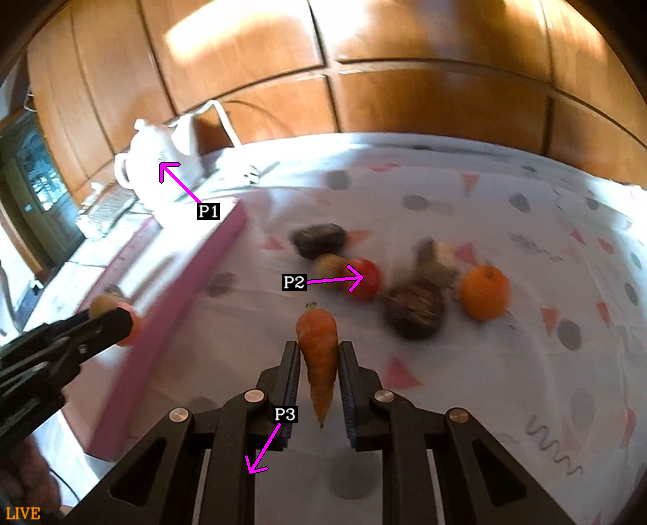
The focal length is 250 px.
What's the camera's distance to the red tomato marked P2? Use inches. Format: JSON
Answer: {"result_in": 6.7}
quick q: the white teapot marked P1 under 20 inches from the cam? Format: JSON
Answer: {"result": true}
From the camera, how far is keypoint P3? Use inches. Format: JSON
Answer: {"result_in": 2.0}
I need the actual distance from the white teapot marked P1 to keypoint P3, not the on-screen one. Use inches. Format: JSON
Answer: {"result_in": 18.8}
